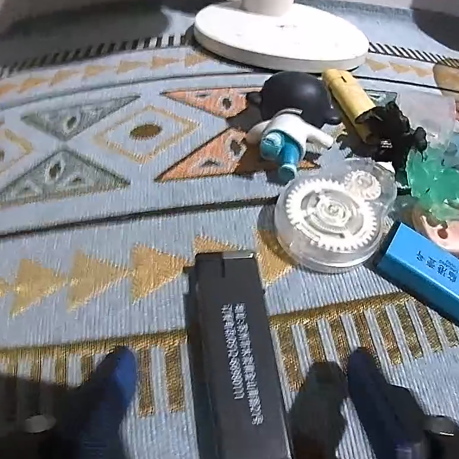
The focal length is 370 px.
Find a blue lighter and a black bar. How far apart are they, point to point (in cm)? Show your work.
Blue lighter: pixel (450, 291), depth ≈ 13.5 cm
Black bar: pixel (236, 365), depth ≈ 11.6 cm
Difference in the image plane ≈ 9.2 cm
Depth difference = 13.5 - 11.6 = 1.9 cm
Distance = √(difference in the image plane² + depth difference²) = √(9.2² + 1.9²) = 9.4 cm
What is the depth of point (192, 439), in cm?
10.9
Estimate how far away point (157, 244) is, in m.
0.152
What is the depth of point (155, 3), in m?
0.317
